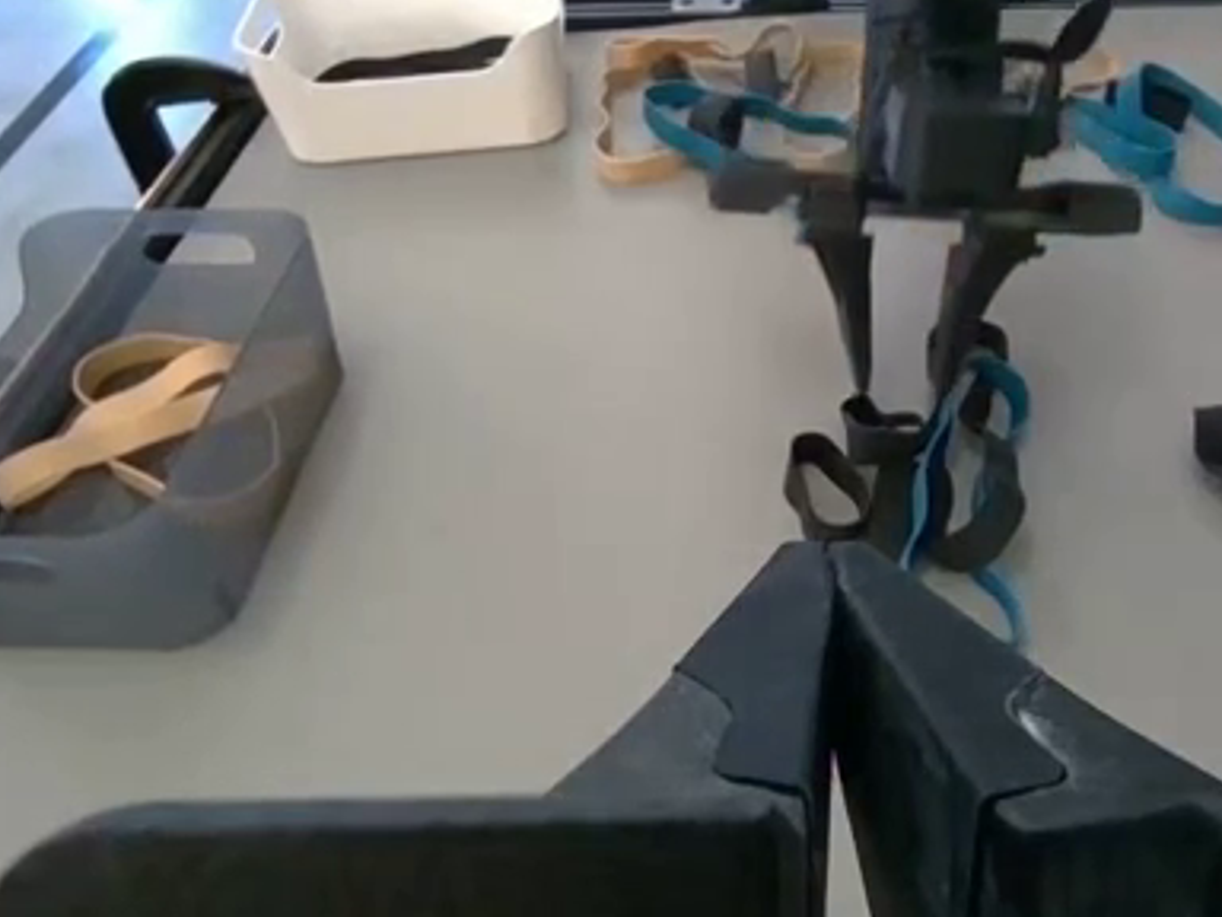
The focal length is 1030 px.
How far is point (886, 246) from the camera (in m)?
0.57
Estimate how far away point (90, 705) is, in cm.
38.8
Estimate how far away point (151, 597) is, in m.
0.38
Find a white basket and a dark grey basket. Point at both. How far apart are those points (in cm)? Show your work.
White basket: pixel (361, 4), depth ≈ 72.0 cm
Dark grey basket: pixel (100, 568), depth ≈ 36.3 cm
Offset across the image ≈ 34.4 cm
Depth offset = 72.0 - 36.3 = 35.7 cm
Straight-line distance = sqrt(offset across the image^2 + depth offset^2) = sqrt(34.4^2 + 35.7^2) = 49.6 cm
